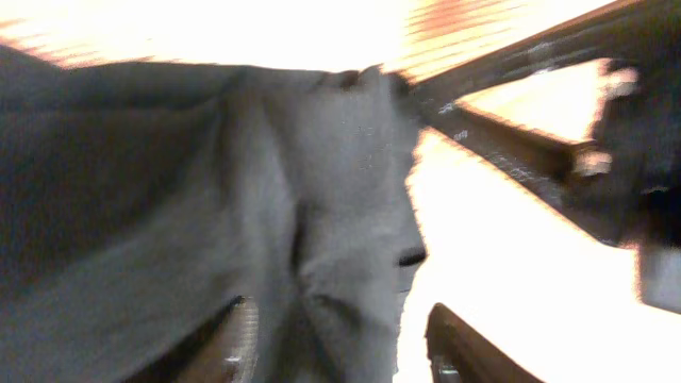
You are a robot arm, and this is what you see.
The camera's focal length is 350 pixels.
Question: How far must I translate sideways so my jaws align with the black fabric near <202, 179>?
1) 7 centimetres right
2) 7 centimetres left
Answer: 2

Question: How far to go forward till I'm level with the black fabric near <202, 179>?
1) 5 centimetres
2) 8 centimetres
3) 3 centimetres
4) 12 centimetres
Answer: 2

